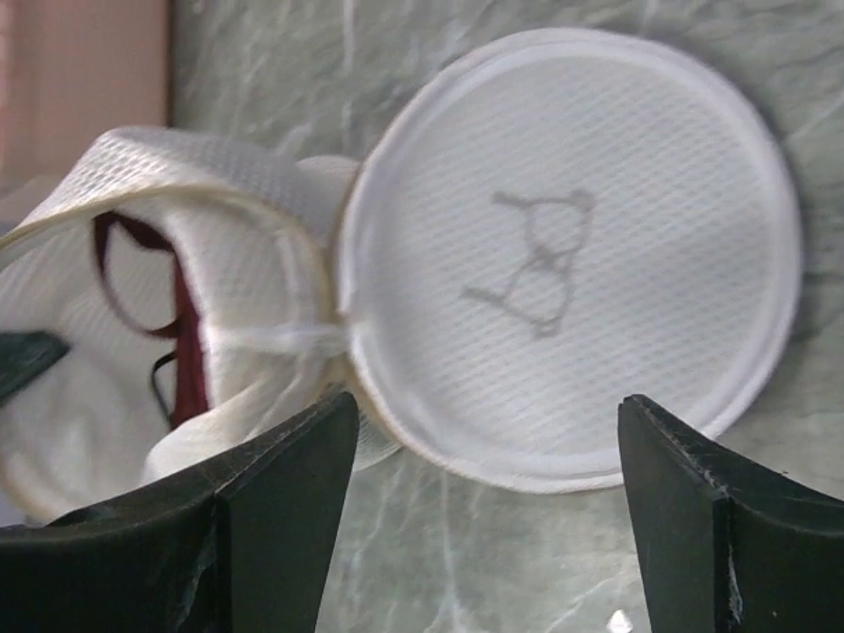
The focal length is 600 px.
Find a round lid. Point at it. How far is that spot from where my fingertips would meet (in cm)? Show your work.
Where the fingertips would meet: pixel (487, 406), depth ≈ 14.9 cm
Round lid: pixel (571, 250), depth ≈ 21.5 cm
Ahead = object depth - fingertip depth = 21.5 - 14.9 = 6.6 cm
Right of the fingertips ≈ 2.7 cm
Down from the fingertips ≈ -4.7 cm
Total distance = √(ahead² + right² + down²) = √(6.6² + 2.7² + (-4.7)²) = 8.5 cm
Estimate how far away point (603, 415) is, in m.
0.20
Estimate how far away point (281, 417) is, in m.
0.20
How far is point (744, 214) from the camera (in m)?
0.20
